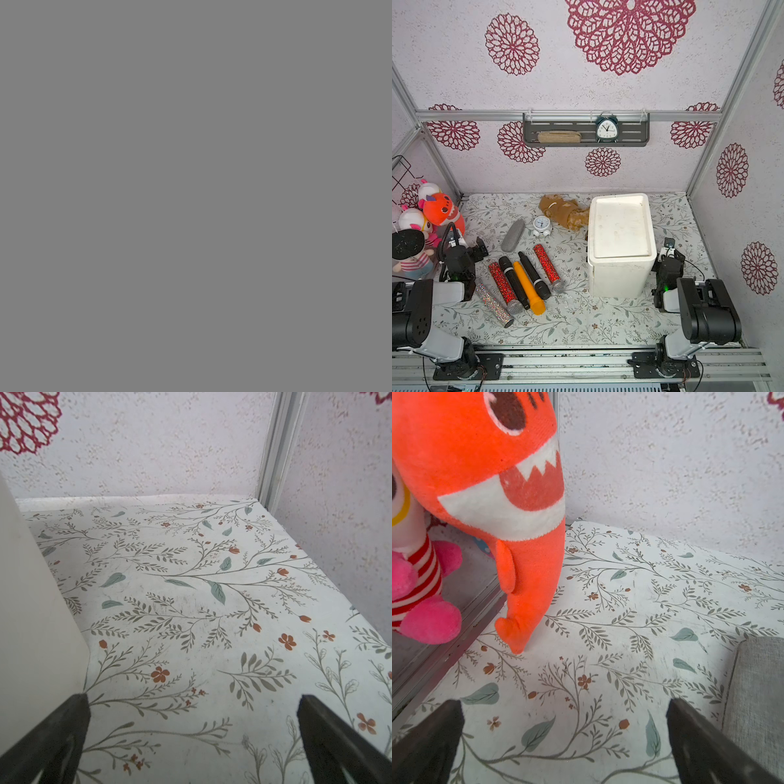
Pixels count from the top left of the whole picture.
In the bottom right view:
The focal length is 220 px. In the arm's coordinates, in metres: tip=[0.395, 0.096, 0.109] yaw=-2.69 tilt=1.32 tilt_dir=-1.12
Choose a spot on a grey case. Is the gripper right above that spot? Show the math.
Grey case: pixel (777, 698)
Going straight down, the gripper lands at: (570, 771)
Gap right in the image ≈ 0.162 m
Gap up in the image ≈ 0.036 m
Image right, in the arm's axes = (cos(yaw), sin(yaw)) = (cos(-2.69), sin(-2.69)) = (-0.900, -0.436)
Image up, in the arm's axes = (-sin(yaw), cos(yaw)) = (0.436, -0.900)
Move = gap right × image right + gap up × image up = 0.162 × (-0.900, -0.436) + 0.036 × (0.436, -0.900) = (-0.130, -0.103) m
New position = tip + move = (0.395, 0.096) + (-0.130, -0.103) = (0.265, -0.007) m
Length of the move = √((-0.130)² + (-0.103)²) = 0.166 m
Lined up (within 0.02 m)? 0.166 ≥ 0.02, so no
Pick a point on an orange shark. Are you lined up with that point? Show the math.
Orange shark: pixel (482, 476)
Going straight down, the gripper lands at: (570, 771)
Gap right in the image ≈ -0.047 m
Gap up in the image ≈ 0.088 m
Image right, in the arm's axes = (cos(yaw), sin(yaw)) = (cos(-2.69), sin(-2.69)) = (-0.900, -0.436)
Image up, in the arm's axes = (-sin(yaw), cos(yaw)) = (0.436, -0.900)
Move = gap right × image right + gap up × image up = -0.047 × (-0.900, -0.436) + 0.088 × (0.436, -0.900) = (0.081, -0.059) m
New position = tip + move = (0.395, 0.096) + (0.081, -0.059) = (0.476, 0.037) m
Length of the move = √(0.081² + (-0.059)²) = 0.100 m
Lined up (within 0.02 m)? 0.100 ≥ 0.02, so no
